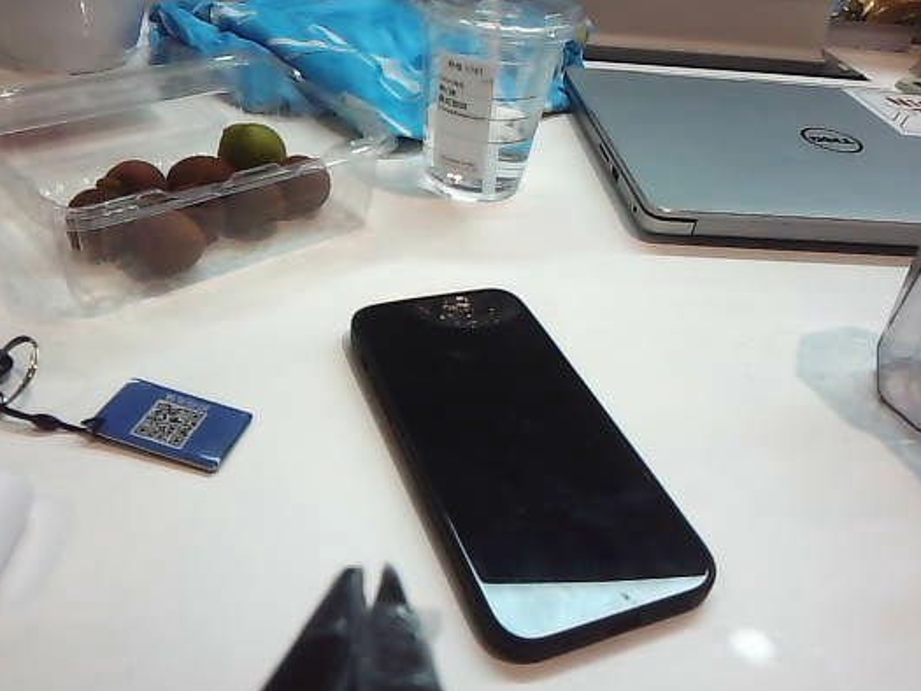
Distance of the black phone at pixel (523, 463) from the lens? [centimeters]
The depth is 28.2 cm.
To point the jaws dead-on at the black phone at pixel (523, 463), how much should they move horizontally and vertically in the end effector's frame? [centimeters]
You'd move 3.5 cm right and 11.4 cm down.
